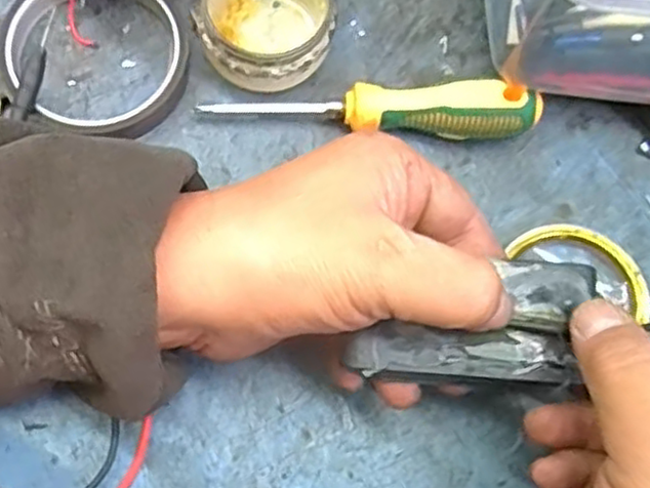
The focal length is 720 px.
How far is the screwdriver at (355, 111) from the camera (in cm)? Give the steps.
Edge pixels: (194, 109), (543, 109)
True size across the line of sight ≈ 16.2 cm
Size in the image = 543 − 194 = 349 px
Distance from the camera = focal length × true size / size in the image = 720 × 16.2 / 349 = 33.4 cm
